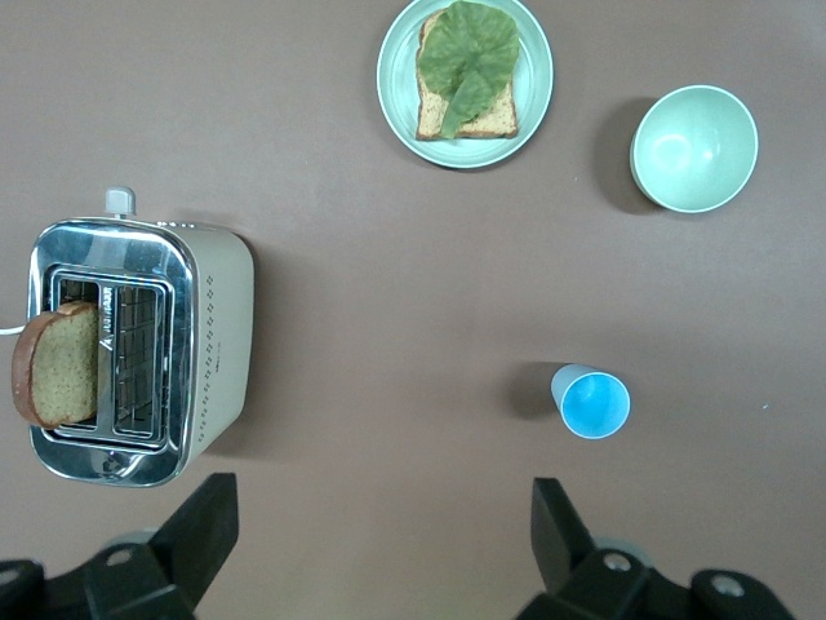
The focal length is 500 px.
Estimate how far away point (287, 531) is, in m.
0.67
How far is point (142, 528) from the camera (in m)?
0.67
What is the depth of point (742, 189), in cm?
59.9
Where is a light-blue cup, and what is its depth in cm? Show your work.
Location: (591, 399)
Opposite edges: (590, 367), (590, 438)
Size in pixels = 438 - 367 = 71 px
Physical size ≈ 8.0 cm
Distance = focal length * physical size / size in pixels = 500 * 8.0 / 71 = 56.3 cm
